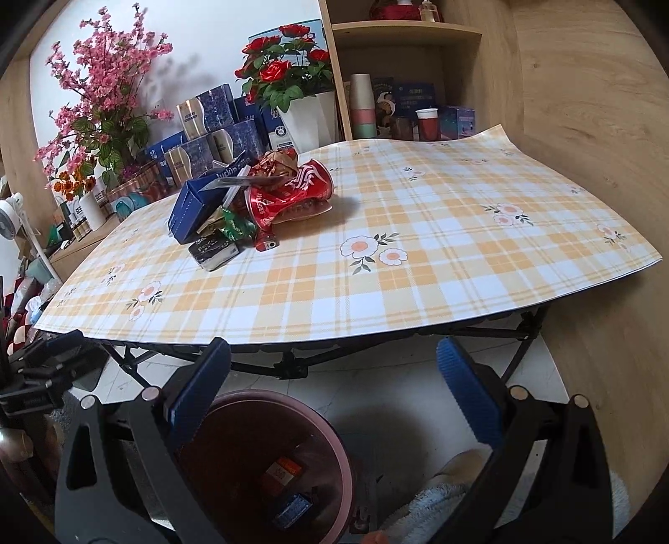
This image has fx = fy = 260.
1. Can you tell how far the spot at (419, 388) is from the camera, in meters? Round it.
0.60 meters or so.
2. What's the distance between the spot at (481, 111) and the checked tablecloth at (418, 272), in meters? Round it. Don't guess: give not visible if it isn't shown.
Estimated: 0.70 meters.
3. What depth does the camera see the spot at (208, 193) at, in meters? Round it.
Its depth is about 0.29 meters.
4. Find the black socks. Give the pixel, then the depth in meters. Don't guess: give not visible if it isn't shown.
not visible
